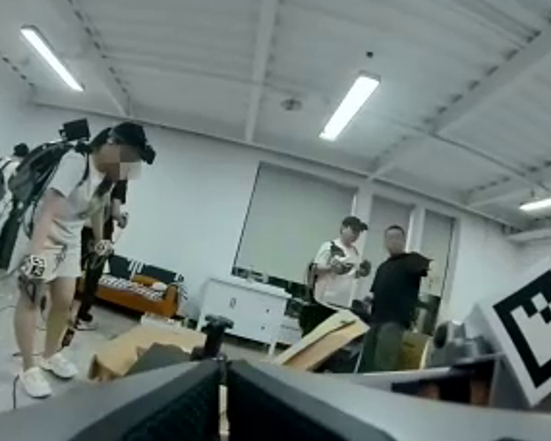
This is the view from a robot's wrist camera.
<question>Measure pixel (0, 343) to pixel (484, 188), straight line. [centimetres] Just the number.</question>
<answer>553.3</answer>
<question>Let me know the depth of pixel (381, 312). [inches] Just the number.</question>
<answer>92.4</answer>
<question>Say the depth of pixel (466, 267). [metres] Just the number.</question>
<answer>4.316</answer>
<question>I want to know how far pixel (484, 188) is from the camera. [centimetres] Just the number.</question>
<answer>385.3</answer>
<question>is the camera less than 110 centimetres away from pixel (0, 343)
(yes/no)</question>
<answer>no</answer>
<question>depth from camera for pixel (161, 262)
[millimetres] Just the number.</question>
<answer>3699</answer>
